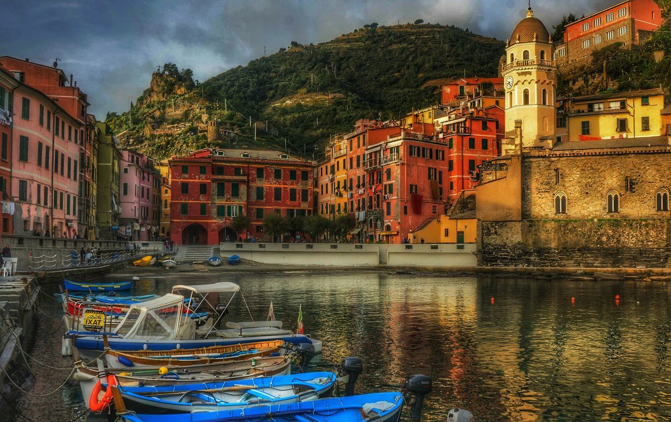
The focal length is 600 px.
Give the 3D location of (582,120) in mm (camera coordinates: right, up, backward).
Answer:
(31413, 11550, -75938)

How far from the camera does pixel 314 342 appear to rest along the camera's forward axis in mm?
20156

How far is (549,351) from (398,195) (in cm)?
5011

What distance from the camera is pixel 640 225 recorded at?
61.5 m

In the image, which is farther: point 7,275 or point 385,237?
point 385,237

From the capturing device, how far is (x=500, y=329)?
27.1 metres

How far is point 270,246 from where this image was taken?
6719 cm

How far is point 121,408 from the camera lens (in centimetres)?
1119

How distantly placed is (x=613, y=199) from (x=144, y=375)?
196 ft

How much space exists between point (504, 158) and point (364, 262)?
784 inches

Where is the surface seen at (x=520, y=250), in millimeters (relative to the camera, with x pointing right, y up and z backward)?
(20086, -4261, -64625)

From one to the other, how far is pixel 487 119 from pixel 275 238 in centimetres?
3191

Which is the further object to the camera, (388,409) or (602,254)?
(602,254)

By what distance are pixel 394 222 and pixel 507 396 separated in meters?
56.2

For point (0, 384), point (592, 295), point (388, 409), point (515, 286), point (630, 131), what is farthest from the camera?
point (630, 131)

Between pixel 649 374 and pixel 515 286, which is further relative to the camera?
pixel 515 286

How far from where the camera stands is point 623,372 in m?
18.9

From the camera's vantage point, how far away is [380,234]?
243 ft

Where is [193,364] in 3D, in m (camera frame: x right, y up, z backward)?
(-3.78, -4.08, -15.90)

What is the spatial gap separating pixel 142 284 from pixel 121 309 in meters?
23.4

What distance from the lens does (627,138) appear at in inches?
2717

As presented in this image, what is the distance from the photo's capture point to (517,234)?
6494cm

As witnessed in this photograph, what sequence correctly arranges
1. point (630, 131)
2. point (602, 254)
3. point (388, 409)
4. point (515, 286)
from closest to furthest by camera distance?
point (388, 409) < point (515, 286) < point (602, 254) < point (630, 131)
